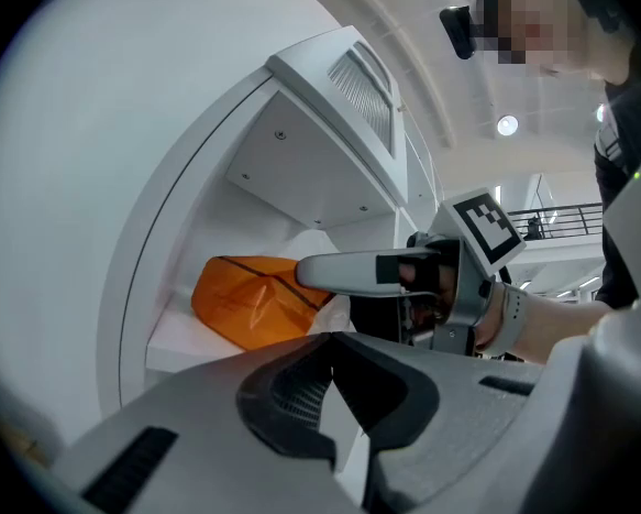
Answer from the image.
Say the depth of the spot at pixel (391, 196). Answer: 0.264 m.
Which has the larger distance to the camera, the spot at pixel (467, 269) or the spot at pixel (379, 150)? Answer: The spot at pixel (379, 150).
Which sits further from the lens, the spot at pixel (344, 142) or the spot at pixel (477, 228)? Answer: The spot at pixel (344, 142).
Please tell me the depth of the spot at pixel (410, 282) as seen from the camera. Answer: 0.107 m.
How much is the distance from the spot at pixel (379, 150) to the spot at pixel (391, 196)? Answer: 0.081 m.
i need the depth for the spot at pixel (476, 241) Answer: 0.086 m.
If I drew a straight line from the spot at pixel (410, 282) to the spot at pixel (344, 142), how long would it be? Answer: 0.186 m.
